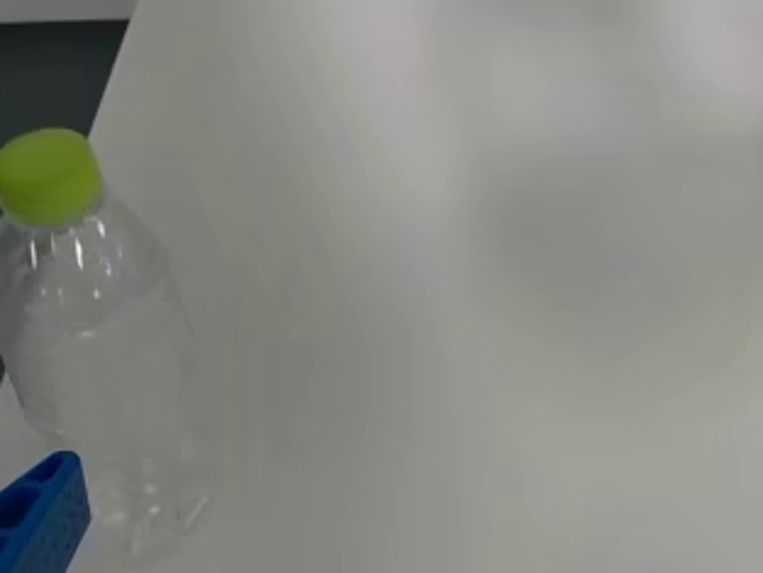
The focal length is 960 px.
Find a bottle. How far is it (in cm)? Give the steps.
Location: (91, 369)
Opposite edges: (5, 374), (180, 307)
Size in pixels = √((180 − 5)² + (374 − 307)²) = 187 px
Actual size ≈ 6.3 cm
Depth = focal length × actual size ÷ size in pixels = 960 × 6.3 ÷ 187 = 32.3 cm
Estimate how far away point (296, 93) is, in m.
0.670
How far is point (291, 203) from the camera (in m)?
0.584
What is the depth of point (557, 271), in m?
0.551
